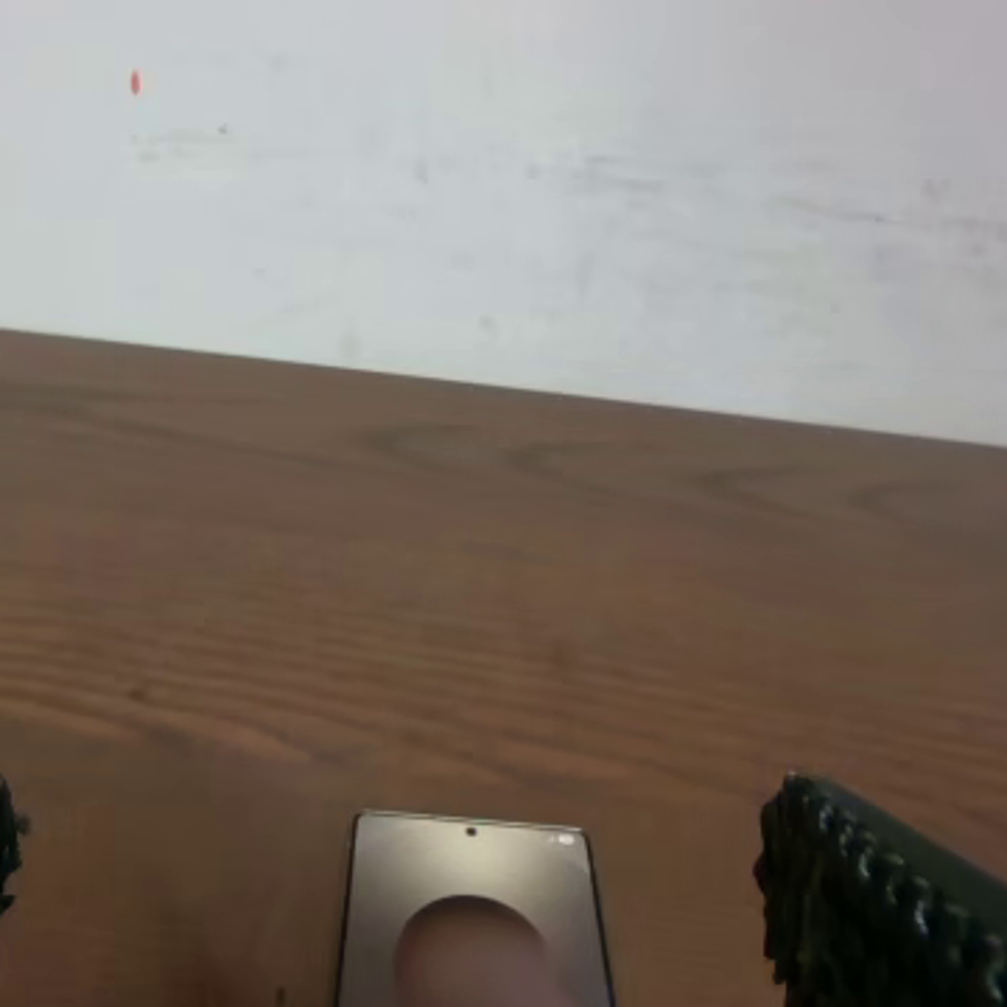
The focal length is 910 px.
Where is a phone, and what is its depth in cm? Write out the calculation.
Pixel: (474, 932)
Endpoints: (345, 909), (597, 909)
Apparent size = 597 - 345 = 252 px
Real size ≈ 7.5 cm
Depth = focal length * real size / apparent size = 910 * 7.5 / 252 = 27.1 cm
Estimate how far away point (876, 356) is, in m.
0.601
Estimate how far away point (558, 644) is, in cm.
38.6
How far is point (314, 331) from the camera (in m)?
0.603
